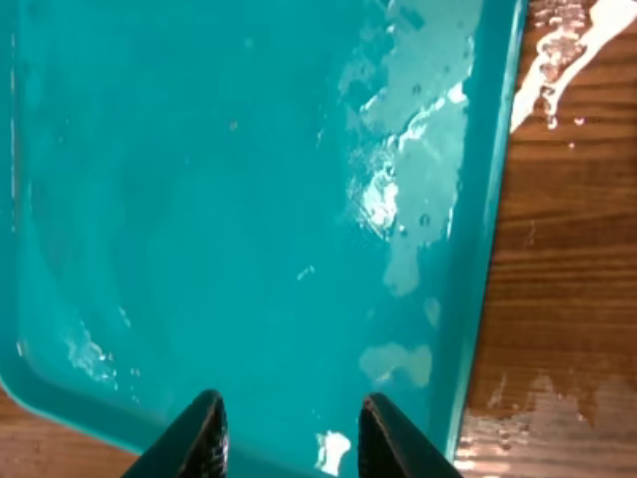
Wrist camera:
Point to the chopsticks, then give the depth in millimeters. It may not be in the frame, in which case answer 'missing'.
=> missing
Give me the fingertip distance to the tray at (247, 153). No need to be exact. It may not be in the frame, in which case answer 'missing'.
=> 182 mm.
